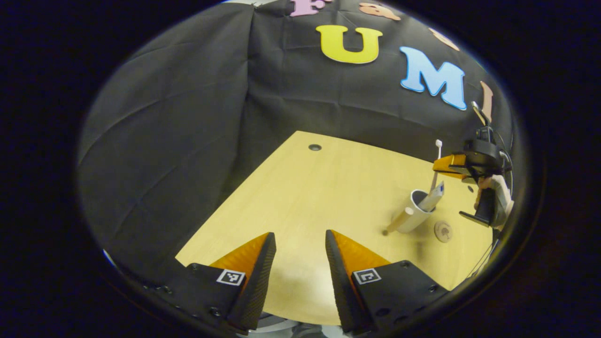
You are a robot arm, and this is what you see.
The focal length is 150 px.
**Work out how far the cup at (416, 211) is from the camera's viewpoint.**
26.0 cm

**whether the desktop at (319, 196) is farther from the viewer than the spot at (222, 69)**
No

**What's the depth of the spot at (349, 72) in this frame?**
59.1 cm

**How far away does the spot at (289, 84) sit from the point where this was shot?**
73.7 cm

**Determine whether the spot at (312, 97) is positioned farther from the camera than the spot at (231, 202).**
Yes

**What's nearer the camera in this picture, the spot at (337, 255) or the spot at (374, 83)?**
The spot at (337, 255)

